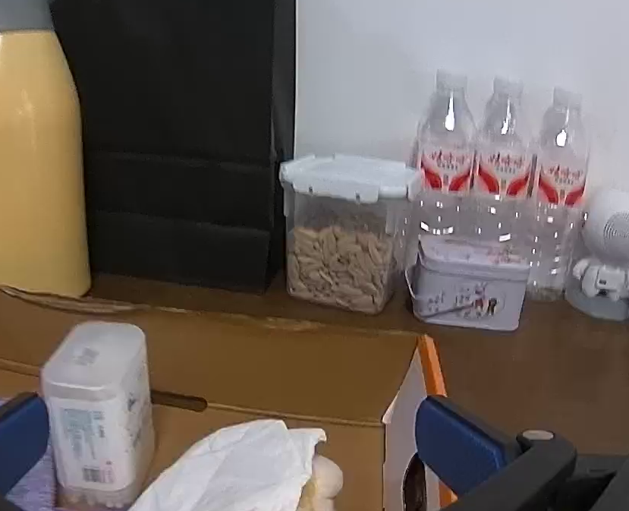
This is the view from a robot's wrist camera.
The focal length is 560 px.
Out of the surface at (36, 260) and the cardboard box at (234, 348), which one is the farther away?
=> The surface at (36, 260)
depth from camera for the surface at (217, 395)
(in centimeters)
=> 37 cm
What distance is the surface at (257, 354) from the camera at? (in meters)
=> 0.35 m
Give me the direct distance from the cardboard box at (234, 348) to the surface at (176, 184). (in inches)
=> 10 in
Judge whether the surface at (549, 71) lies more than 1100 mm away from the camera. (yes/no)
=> No
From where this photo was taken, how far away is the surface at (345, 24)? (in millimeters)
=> 581 mm
